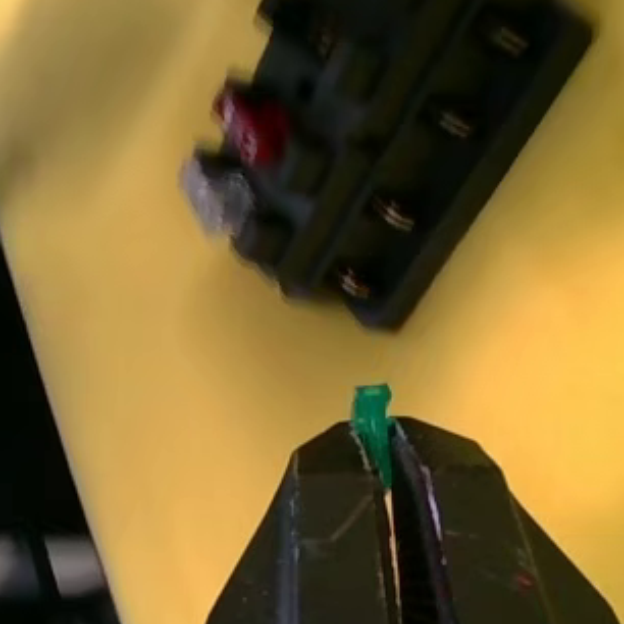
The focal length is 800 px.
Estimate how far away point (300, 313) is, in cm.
17.8
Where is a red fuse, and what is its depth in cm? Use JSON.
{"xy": [253, 125], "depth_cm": 14.0}
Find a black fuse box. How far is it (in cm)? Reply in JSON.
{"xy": [421, 49], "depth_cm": 12.8}
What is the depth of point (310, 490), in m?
0.076
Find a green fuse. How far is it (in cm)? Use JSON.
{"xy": [372, 425], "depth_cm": 9.6}
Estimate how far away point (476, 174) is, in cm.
13.9
